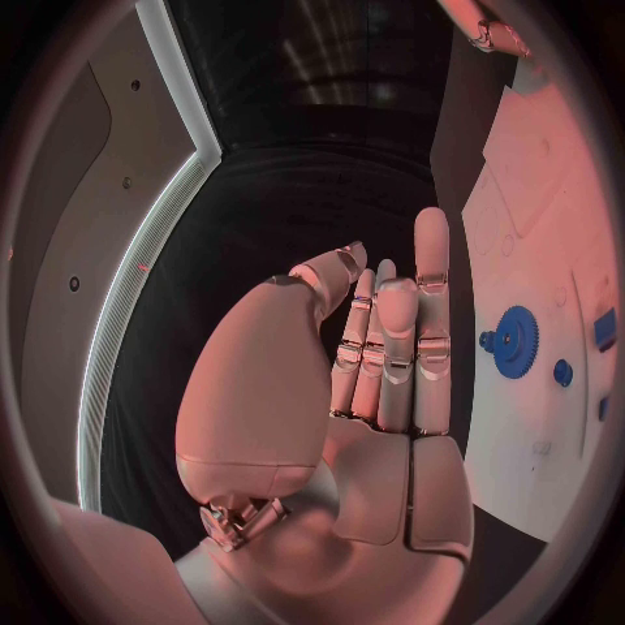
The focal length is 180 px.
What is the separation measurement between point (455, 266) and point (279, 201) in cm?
74.3

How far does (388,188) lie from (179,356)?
1102 millimetres

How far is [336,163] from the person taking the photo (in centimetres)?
79.4

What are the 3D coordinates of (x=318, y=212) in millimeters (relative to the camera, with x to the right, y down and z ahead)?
(13, -335, 693)

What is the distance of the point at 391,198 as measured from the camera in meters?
0.666

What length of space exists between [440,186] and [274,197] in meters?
0.710

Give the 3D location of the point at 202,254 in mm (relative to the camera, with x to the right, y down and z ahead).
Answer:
(-570, -240, 777)

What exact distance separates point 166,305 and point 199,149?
1048 mm

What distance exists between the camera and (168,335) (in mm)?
674

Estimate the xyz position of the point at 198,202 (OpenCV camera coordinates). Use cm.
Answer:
(-79.6, -60.9, 97.1)

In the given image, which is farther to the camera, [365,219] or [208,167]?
[208,167]

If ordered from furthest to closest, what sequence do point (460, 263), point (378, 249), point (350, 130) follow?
point (350, 130)
point (378, 249)
point (460, 263)

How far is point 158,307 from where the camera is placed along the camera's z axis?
2.439ft

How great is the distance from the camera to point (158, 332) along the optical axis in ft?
2.275

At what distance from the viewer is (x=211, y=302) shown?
67.1cm

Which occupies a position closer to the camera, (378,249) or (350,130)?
(378,249)

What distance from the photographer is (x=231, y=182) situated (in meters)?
0.939

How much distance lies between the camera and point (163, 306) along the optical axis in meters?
0.736

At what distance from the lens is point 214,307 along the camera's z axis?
659mm

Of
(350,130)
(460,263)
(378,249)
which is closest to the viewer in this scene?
(460,263)

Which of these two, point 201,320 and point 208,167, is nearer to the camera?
point 201,320

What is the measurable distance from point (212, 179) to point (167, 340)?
3.171 feet

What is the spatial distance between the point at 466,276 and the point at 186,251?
3.825 feet
